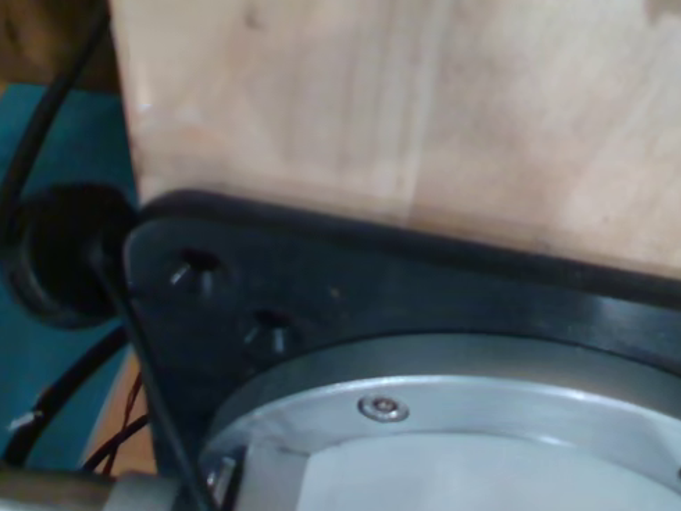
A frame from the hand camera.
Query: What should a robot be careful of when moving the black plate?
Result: Avoid snagging the nearby cables.
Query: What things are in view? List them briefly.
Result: Black plate, silver metal ring, screws, black cables, round black part, pale wood, blue-green surface.
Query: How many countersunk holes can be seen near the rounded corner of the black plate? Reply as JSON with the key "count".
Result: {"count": 2}
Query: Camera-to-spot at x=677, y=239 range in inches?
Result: 4.5 inches
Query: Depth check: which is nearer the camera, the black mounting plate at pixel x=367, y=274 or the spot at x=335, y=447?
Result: the black mounting plate at pixel x=367, y=274
